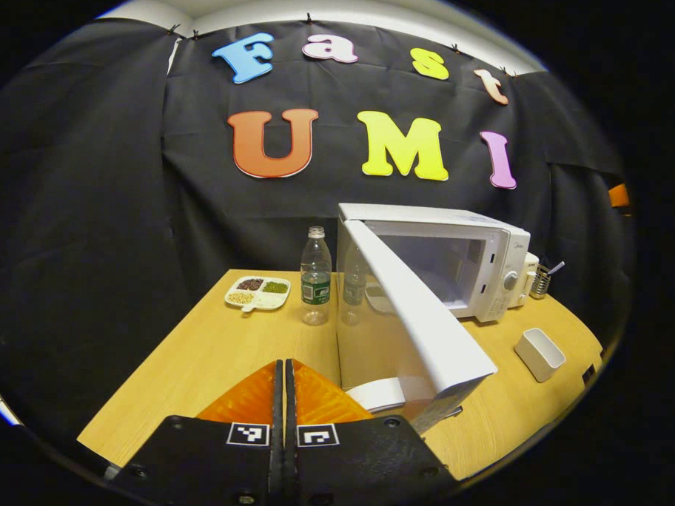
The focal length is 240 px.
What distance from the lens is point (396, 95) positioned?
0.683 metres

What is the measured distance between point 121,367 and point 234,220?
2.283ft

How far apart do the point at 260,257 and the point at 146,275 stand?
1.263ft

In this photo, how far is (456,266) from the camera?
0.514 meters

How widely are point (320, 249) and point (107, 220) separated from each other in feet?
1.950

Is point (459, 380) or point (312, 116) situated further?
point (312, 116)

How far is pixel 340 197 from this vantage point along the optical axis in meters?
0.749

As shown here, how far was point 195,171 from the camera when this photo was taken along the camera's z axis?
624 mm

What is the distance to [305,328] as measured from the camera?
43.4 centimetres

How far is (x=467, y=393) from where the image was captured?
0.264ft

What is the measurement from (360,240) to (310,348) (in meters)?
0.248

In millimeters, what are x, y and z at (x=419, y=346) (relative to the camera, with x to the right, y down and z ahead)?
(39, 47, 95)

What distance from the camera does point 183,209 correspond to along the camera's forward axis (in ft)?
2.124

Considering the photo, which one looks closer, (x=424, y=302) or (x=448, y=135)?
(x=424, y=302)

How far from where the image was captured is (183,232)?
0.664 meters

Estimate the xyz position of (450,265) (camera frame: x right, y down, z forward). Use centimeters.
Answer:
(28.1, 3.1, 53.8)

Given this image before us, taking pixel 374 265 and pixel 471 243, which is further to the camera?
pixel 471 243

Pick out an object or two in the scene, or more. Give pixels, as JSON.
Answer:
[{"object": "clear water bottle", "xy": [317, 274]}]
